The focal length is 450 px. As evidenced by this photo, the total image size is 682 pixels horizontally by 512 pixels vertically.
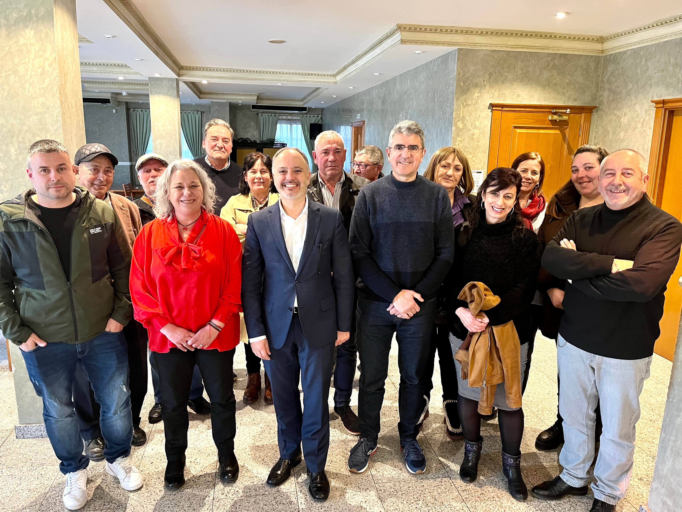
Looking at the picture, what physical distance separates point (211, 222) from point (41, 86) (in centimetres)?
142

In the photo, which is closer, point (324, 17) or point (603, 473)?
point (603, 473)

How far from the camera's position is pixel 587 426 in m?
2.13

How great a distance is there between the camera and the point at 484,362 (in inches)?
84.7

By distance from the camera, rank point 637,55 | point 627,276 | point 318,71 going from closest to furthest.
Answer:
point 627,276 → point 637,55 → point 318,71

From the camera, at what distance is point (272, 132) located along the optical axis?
14.1 m

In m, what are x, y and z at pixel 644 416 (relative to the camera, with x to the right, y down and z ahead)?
(2.04, 1.08, 3.05)

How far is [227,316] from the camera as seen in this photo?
2123mm

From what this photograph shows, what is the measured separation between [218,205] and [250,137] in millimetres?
11341

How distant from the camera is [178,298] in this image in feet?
6.73

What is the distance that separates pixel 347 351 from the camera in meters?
2.90

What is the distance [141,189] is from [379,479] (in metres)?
11.5

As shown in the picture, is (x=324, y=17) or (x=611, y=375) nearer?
(x=611, y=375)

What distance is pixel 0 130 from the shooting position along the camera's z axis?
2.53 m

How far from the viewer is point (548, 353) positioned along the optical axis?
13.3 ft

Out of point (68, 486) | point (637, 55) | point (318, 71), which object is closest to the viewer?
point (68, 486)

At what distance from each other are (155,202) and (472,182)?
1.86 metres

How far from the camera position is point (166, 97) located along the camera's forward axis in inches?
327

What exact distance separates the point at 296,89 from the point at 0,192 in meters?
8.73

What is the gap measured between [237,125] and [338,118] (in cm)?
357

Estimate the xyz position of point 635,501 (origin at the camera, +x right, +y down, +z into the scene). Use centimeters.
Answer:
(146, 121, 224)

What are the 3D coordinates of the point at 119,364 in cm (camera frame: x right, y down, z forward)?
(-108, 53, 220)

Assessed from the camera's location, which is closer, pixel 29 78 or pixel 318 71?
pixel 29 78
